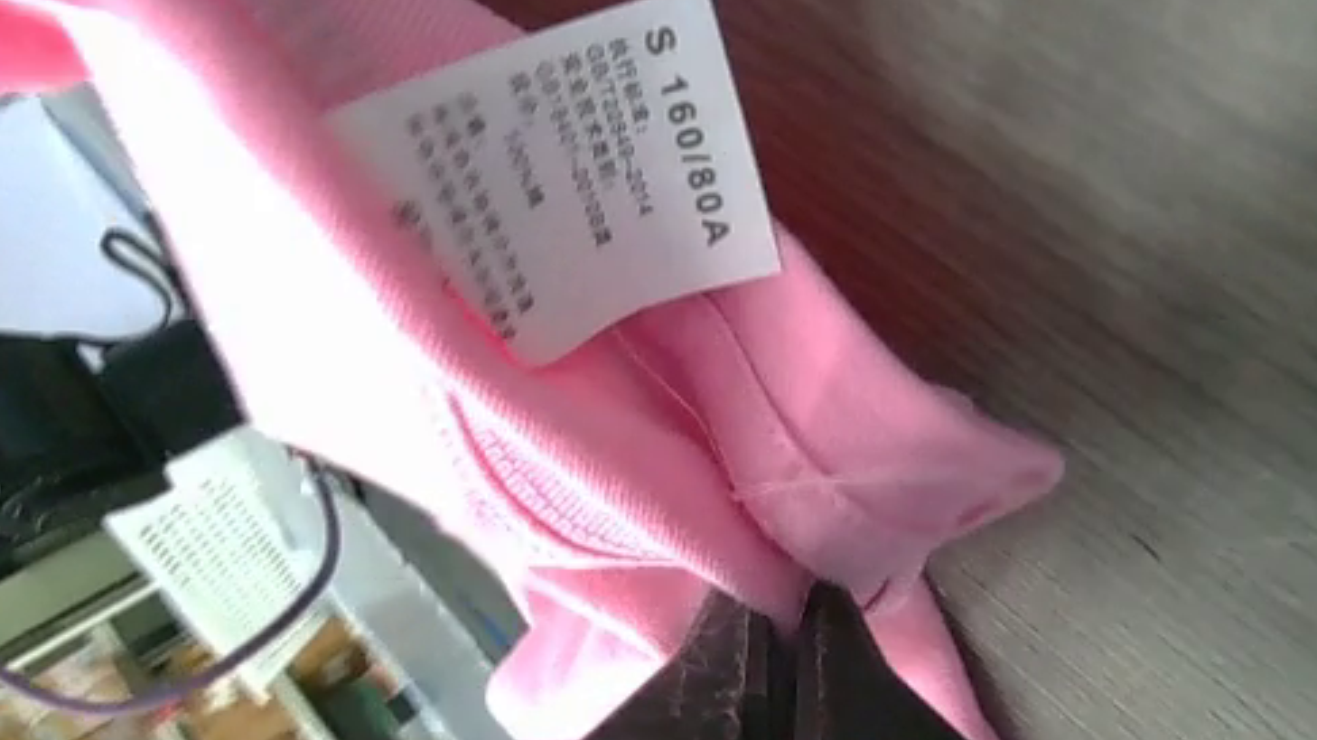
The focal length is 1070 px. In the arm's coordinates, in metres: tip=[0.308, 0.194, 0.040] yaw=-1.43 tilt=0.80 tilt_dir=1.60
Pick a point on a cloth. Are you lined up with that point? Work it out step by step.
Cloth: pixel (735, 443)
Going straight down, the gripper lands at: (924, 501)
Error right in the image ≈ -0.011 m
Error up in the image ≈ 0.021 m
Image right, in the arm's axes = (cos(yaw), sin(yaw)) = (cos(-1.43), sin(-1.43)) = (0.140, -0.990)
Image up, in the arm's axes = (-sin(yaw), cos(yaw)) = (0.990, 0.140)
Move = error right × image right + error up × image up = -0.011 × (0.140, -0.990) + 0.021 × (0.990, 0.140) = (0.019, 0.014) m
Goal = tip + move = (0.308, 0.194) + (0.019, 0.014) = (0.327, 0.208) m
Length of the move = √(0.019² + 0.014²) = 0.024 m
Lined up (within 0.02 m)? 0.024 ≥ 0.02, so no
